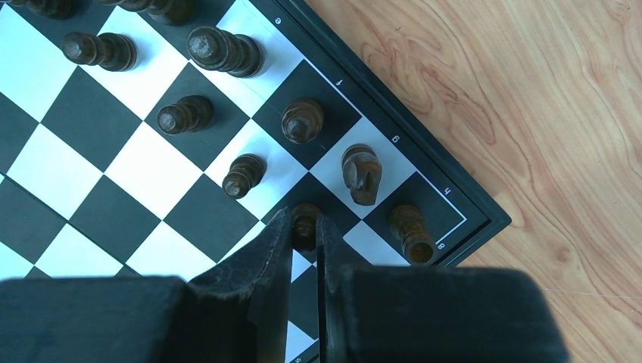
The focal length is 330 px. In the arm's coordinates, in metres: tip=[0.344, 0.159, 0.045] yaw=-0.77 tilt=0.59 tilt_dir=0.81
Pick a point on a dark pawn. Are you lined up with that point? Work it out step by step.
Dark pawn: pixel (105, 51)
Going straight down, the gripper lands at: (305, 213)
Offset right in the picture ≈ -0.075 m
Offset up in the picture ≈ 0.072 m
Picture right, in the arm's axes = (cos(yaw), sin(yaw)) = (cos(-0.77), sin(-0.77)) = (0.718, -0.696)
Picture up, in the arm's axes = (-sin(yaw), cos(yaw)) = (0.696, 0.718)
Move = offset right × picture right + offset up × picture up = -0.075 × (0.718, -0.696) + 0.072 × (0.696, 0.718) = (-0.004, 0.104) m
Target = tip + move = (0.344, 0.159) + (-0.004, 0.104) = (0.340, 0.263) m
Distance to move = √((-0.004)² + 0.104²) = 0.104 m
Lined up (within 0.02 m)? 0.104 ≥ 0.02, so no
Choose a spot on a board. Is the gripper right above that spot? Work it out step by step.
Board: pixel (119, 209)
Going straight down, the gripper lands at: (305, 213)
Offset right in the picture ≈ -0.095 m
Offset up in the picture ≈ 0.000 m
Picture right, in the arm's axes = (cos(yaw), sin(yaw)) = (cos(-0.77), sin(-0.77)) = (0.718, -0.696)
Picture up, in the arm's axes = (-sin(yaw), cos(yaw)) = (0.696, 0.718)
Move = offset right × picture right + offset up × picture up = -0.095 × (0.718, -0.696) + 0.000 × (0.696, 0.718) = (-0.068, 0.066) m
Target = tip + move = (0.344, 0.159) + (-0.068, 0.066) = (0.276, 0.225) m
Distance to move = √((-0.068)² + 0.066²) = 0.095 m
Lined up (within 0.02 m)? 0.095 ≥ 0.02, so no
